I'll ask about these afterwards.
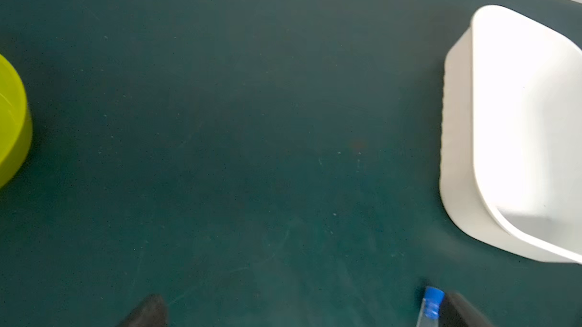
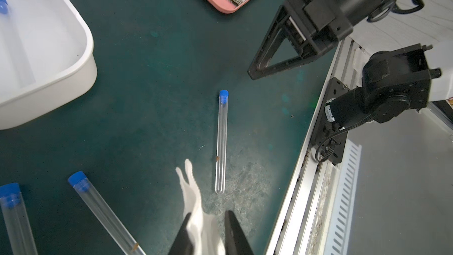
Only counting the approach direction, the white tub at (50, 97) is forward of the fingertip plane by 12.2 cm.
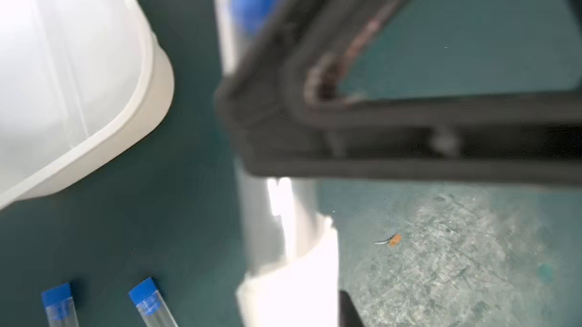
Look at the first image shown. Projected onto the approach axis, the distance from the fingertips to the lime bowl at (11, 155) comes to 11.2 cm.
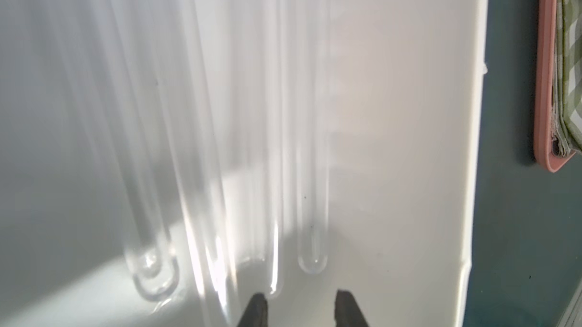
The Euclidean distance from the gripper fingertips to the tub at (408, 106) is 7.3 cm.
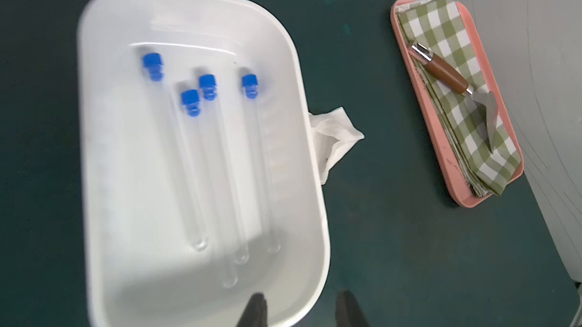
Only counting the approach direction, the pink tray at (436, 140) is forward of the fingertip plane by 33.5 cm.
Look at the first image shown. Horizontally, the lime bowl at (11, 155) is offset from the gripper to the left.
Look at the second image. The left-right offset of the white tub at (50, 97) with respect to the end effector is 17.9 cm to the left.
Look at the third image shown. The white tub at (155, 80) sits 15.3 cm from the gripper's fingertips.
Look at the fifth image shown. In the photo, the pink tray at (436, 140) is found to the right of the gripper.
